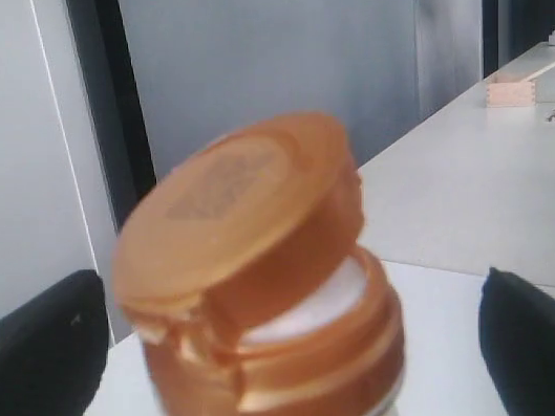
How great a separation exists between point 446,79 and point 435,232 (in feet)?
6.37

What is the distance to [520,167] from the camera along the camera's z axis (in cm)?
83.8

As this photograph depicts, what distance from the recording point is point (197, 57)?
3.409 ft

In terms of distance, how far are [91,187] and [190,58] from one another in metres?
0.32

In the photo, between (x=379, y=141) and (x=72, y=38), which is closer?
(x=72, y=38)

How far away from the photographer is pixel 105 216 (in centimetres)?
102.6

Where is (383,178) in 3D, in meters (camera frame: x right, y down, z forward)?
(0.181, -0.050, 0.878)

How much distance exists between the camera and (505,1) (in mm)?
2842

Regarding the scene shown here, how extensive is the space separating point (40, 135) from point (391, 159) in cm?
62.9

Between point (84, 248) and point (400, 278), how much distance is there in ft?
2.19

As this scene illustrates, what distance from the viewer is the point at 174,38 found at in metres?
0.99

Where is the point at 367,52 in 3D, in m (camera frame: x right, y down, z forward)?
(0.289, -0.497, 1.619)

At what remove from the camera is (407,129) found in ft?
6.40

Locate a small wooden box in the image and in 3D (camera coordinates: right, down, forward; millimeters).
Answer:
(509, 92), at (581, -289, 1272)

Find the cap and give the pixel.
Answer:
(259, 286)

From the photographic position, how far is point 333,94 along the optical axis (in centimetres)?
147.2

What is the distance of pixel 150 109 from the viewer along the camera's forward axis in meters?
0.97

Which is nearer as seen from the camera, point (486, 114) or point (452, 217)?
point (452, 217)

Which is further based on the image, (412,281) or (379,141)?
(379,141)
